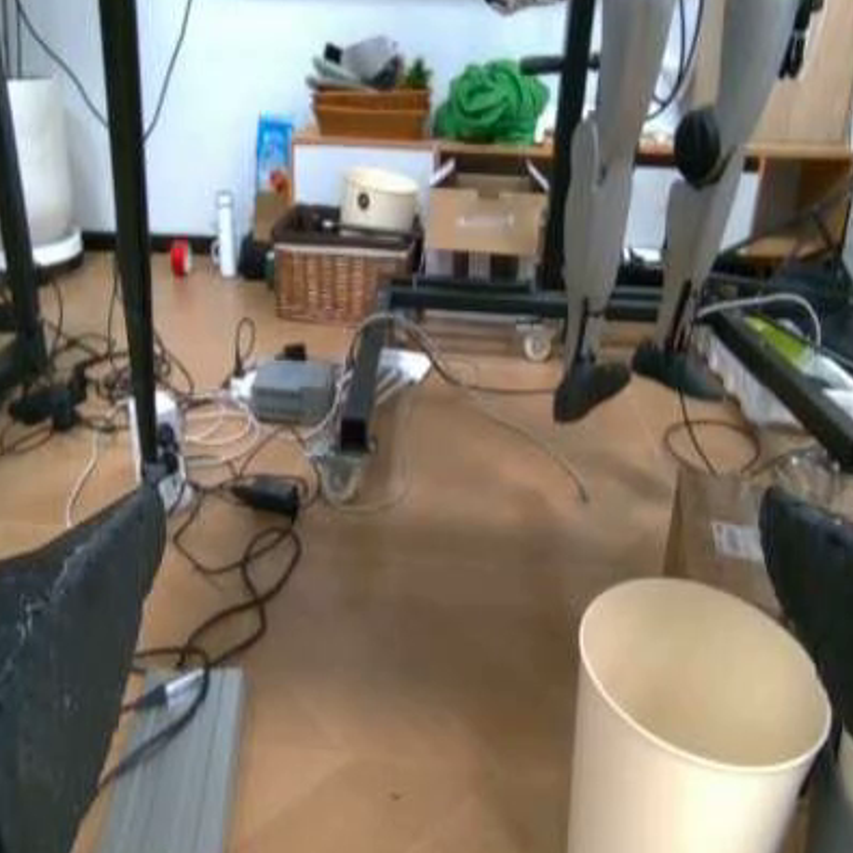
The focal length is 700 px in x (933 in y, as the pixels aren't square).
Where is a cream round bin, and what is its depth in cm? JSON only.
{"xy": [705, 715], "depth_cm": 74.2}
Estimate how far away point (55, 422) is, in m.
1.581
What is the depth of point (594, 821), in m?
0.666
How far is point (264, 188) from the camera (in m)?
2.442
